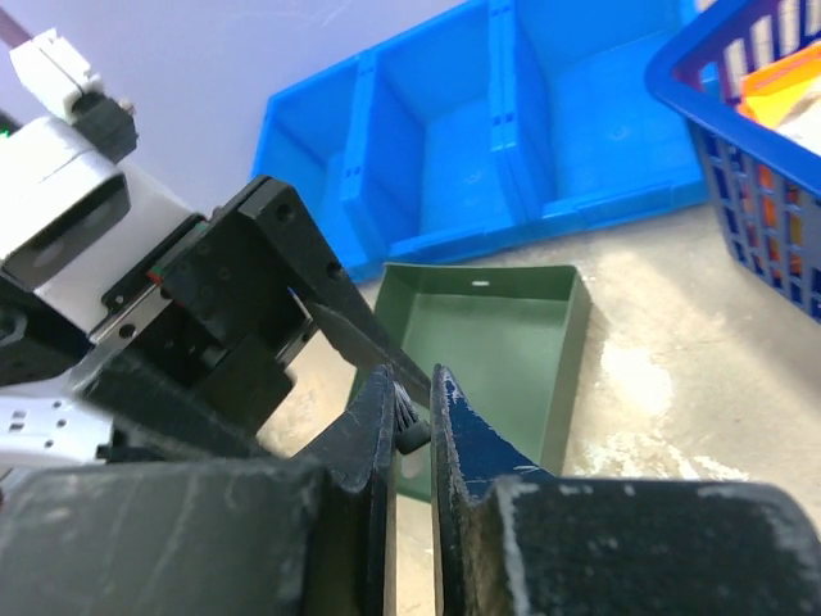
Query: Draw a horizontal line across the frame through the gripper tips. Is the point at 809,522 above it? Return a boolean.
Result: false
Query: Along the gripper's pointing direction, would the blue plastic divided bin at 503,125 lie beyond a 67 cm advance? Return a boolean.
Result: false
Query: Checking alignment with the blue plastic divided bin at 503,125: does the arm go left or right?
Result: right
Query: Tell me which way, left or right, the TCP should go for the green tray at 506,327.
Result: right
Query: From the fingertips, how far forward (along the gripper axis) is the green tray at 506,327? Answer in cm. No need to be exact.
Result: 21
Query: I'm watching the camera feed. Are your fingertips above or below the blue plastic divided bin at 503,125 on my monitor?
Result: below
